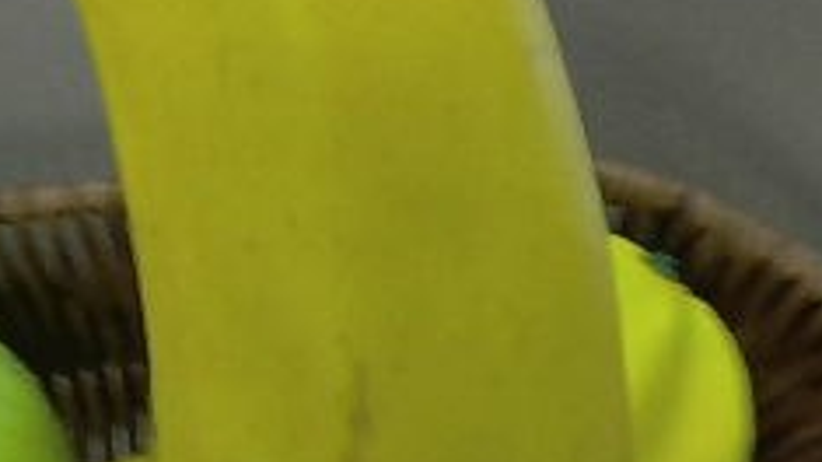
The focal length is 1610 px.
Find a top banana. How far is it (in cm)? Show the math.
Position in the image: (365, 215)
Opposite edges: (142, 262), (587, 152)
Size in the image = sqrt((587 - 142)^2 + (262 - 152)^2) = 458 px
True size: about 3.6 cm
Depth = focal length * true size / size in the image = 1610 * 3.6 / 458 = 12.7 cm
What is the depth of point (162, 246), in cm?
12.6
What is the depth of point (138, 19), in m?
0.124
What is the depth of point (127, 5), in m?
0.125
